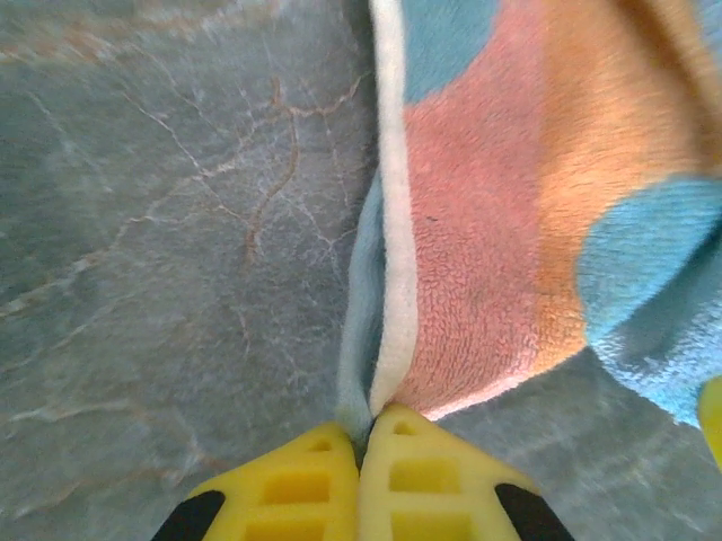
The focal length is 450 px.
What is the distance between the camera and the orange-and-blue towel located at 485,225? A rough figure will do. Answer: About 10 centimeters
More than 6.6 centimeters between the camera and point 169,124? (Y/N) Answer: Y
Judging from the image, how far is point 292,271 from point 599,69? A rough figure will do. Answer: About 9 centimeters
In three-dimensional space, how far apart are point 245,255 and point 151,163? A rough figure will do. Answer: About 3 centimeters
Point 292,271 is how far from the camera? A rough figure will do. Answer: About 11 centimeters
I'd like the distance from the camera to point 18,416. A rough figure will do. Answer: About 10 centimeters
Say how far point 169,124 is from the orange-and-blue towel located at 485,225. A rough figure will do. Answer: About 8 centimeters
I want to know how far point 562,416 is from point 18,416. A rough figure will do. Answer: About 14 centimeters
